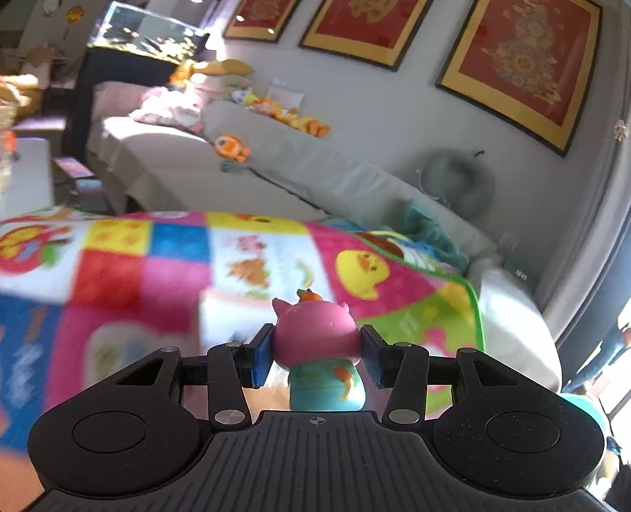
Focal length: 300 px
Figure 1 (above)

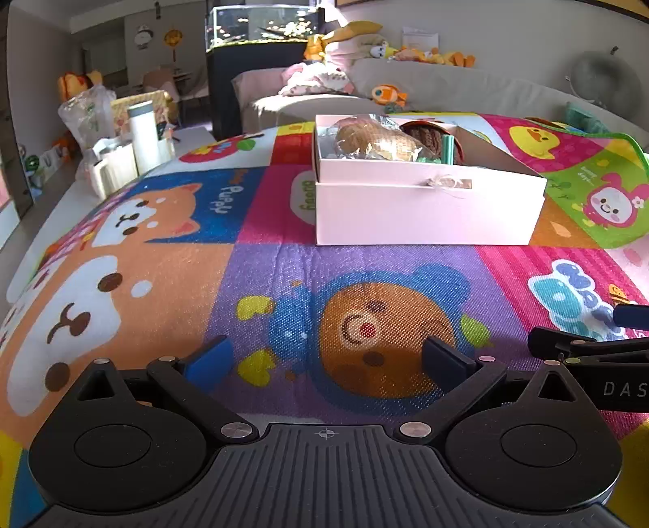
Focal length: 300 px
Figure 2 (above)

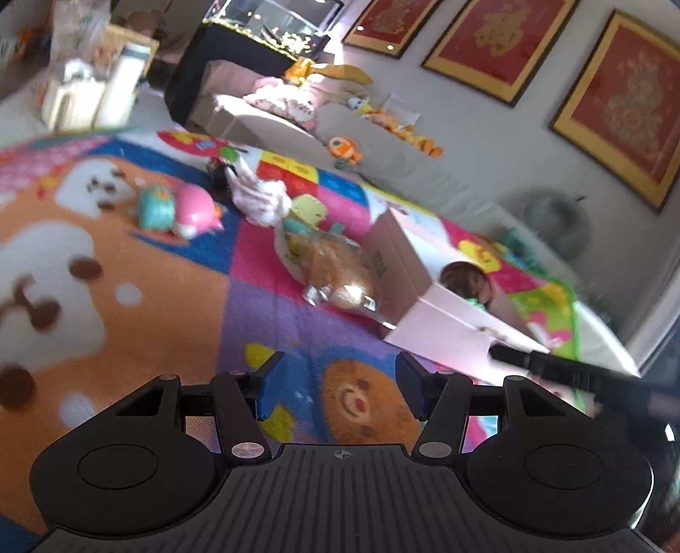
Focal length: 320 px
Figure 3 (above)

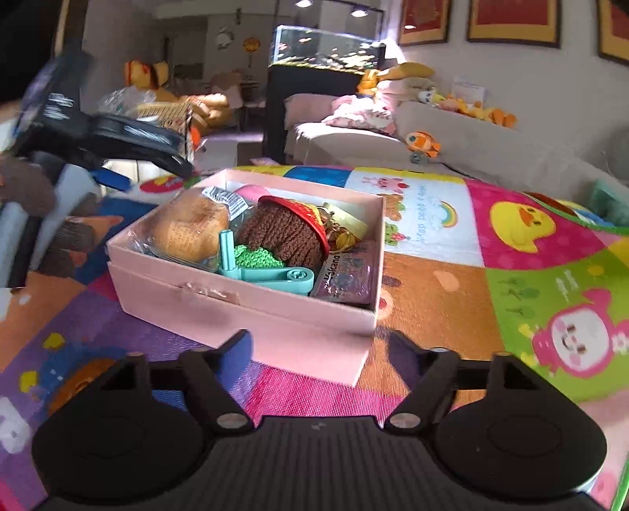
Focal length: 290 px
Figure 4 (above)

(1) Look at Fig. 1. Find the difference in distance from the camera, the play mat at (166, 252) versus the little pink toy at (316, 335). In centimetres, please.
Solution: 25.1 cm
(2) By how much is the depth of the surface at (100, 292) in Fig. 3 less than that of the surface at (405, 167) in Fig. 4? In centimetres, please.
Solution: 97.3 cm
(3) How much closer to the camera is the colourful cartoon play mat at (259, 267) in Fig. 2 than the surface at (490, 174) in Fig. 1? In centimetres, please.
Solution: 85.7 cm
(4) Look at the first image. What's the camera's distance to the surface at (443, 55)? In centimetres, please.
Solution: 108.4 cm
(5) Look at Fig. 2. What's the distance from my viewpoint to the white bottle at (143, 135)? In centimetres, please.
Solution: 55.7 cm
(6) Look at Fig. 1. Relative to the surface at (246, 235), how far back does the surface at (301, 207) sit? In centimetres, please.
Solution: 68.7 cm
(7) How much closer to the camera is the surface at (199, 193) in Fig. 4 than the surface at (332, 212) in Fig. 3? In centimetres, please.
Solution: 23.4 cm
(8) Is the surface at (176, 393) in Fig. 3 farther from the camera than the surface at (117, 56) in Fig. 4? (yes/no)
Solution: no
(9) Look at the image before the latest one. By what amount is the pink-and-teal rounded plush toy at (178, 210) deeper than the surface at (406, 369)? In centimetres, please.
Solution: 8.5 cm
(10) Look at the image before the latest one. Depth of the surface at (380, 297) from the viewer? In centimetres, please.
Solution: 29.9 cm
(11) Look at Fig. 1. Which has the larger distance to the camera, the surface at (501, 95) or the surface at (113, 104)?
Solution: the surface at (113, 104)
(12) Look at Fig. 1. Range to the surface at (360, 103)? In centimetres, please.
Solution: 135.9 cm
